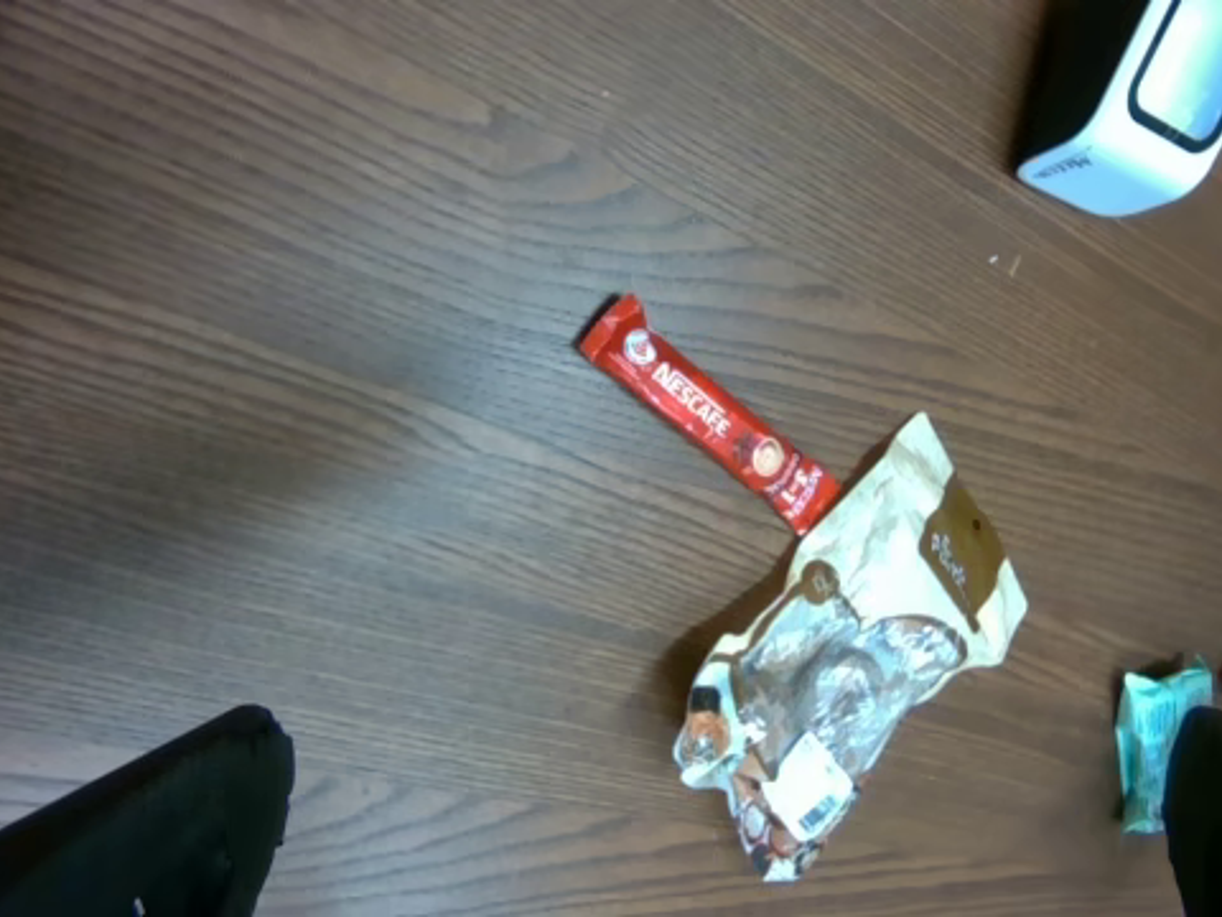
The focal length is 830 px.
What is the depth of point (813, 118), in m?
0.402
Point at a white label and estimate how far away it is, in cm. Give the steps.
Location: (810, 788)
Edges: (780, 817), (835, 761)
Size in the image = √((835 − 780)² + (817 − 761)²) = 78 px
Real size ≈ 3.9 cm
Depth = focal length × real size ÷ size in the image = 830 × 3.9 ÷ 78 = 41.5 cm
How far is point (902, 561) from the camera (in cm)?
42.9
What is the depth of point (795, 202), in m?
0.403
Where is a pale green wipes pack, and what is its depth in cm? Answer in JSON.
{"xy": [1157, 701], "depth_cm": 55.9}
